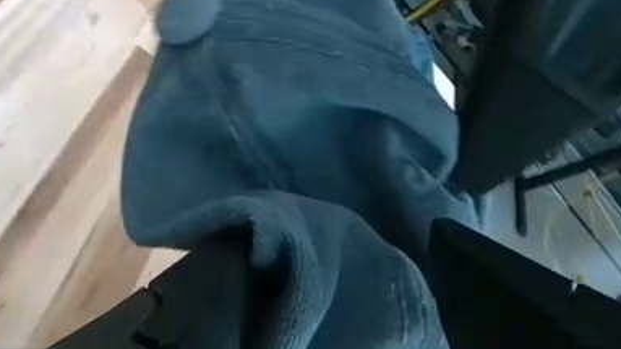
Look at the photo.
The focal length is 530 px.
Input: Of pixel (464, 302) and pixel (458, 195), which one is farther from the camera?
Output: pixel (458, 195)
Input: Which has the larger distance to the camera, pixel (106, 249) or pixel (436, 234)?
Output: pixel (106, 249)
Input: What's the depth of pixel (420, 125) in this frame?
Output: 12.0 cm
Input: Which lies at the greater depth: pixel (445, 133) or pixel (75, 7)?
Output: pixel (75, 7)
